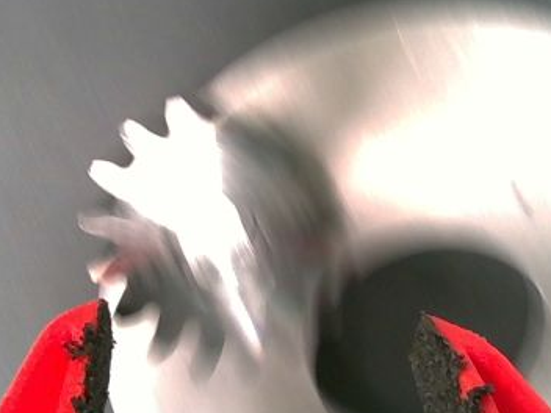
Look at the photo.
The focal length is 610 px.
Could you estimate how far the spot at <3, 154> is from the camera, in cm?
12.2 centimetres.
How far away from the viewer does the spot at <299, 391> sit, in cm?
13.4 centimetres.
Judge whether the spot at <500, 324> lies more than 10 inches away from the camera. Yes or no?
No.
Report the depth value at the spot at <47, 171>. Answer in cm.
12.4 centimetres.
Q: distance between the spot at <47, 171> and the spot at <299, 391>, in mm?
72 millimetres.
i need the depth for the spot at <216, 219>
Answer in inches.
4.7 inches.
